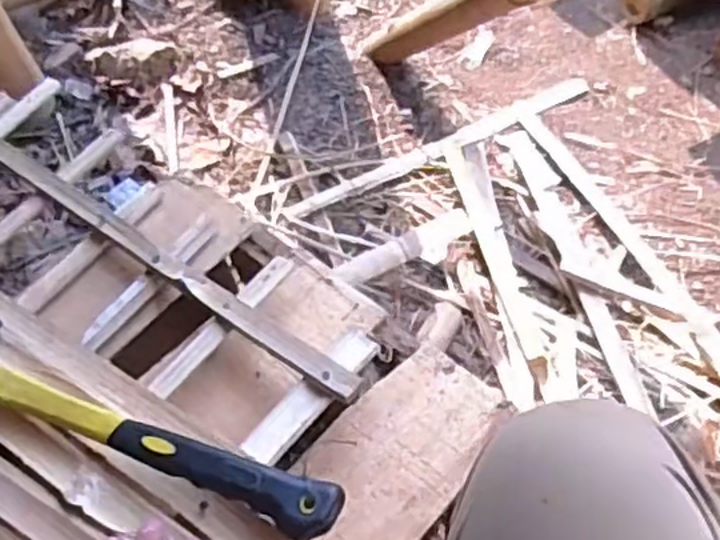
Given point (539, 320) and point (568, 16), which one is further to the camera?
point (568, 16)

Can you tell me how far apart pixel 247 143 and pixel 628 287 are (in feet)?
1.786

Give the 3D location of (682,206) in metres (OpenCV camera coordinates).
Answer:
(0.420, -0.084, 1.063)

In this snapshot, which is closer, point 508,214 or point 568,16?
point 508,214

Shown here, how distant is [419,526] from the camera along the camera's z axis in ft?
1.599

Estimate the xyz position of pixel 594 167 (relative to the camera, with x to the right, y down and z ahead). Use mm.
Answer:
(315, -138, 1095)

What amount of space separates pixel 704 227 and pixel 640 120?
0.644 ft

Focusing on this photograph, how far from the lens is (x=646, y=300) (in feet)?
3.133

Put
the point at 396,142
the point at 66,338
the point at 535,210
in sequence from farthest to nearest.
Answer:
the point at 396,142 > the point at 535,210 > the point at 66,338

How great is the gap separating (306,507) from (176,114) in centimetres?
86.8

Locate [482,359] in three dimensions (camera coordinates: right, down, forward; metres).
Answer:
(0.139, 0.102, 0.928)

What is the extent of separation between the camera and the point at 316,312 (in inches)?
22.80

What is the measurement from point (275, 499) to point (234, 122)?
2.695 feet

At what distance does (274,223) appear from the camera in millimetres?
1056

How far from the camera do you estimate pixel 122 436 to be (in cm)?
47.2

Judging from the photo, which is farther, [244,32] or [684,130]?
[244,32]

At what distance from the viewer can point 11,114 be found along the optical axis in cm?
71.4

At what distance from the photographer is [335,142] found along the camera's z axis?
1.141m

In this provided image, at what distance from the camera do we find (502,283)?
0.970 metres

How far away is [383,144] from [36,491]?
758 mm

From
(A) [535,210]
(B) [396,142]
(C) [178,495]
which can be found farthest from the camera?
(B) [396,142]

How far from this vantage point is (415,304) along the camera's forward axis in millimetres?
976

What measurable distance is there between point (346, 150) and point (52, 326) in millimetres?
632
